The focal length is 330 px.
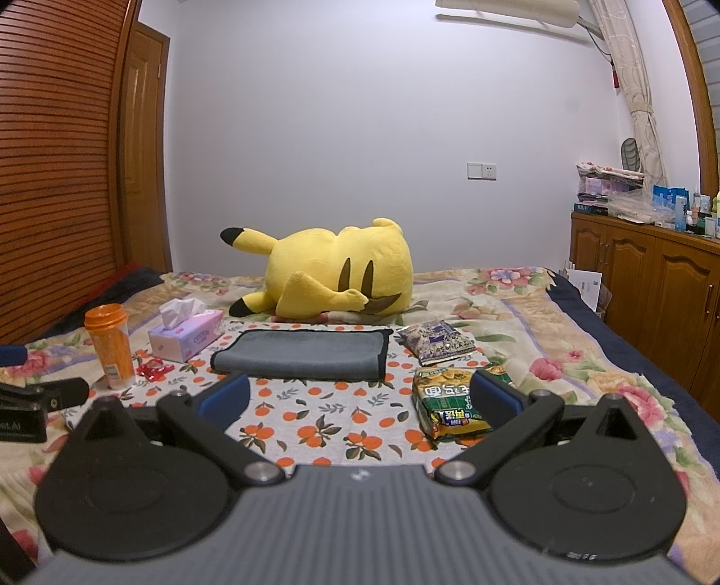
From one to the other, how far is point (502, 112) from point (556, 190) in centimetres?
56.2

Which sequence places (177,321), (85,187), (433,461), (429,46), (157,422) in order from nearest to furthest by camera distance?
(157,422) → (433,461) → (177,321) → (85,187) → (429,46)

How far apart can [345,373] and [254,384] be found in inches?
5.93

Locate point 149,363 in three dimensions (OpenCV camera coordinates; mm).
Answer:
(-399, 129, 523)

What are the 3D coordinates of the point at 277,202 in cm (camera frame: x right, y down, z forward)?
(-49.7, -54.3, 187.8)

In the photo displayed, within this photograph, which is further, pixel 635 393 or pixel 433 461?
pixel 635 393

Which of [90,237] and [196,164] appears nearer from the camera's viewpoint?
[90,237]

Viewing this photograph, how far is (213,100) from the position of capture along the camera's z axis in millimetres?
1710

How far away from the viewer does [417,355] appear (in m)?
0.59

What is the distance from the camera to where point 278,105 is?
1.70 meters

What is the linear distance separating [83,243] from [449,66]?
1973 millimetres

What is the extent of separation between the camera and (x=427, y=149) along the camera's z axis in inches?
67.51

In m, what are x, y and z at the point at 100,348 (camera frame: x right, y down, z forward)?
(-0.432, 0.089, 0.419)

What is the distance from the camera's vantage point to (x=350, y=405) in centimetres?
45.4

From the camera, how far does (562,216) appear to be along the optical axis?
1.72 metres

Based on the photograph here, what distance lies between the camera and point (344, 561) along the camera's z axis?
0.118 ft

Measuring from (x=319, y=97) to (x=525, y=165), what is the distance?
4.145 feet

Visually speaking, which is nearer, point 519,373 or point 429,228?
point 519,373

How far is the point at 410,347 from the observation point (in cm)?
62.1

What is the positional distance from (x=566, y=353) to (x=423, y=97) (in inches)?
63.60

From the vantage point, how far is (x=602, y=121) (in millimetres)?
1491

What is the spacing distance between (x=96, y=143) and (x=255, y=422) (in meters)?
1.08

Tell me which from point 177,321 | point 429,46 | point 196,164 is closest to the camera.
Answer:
point 177,321
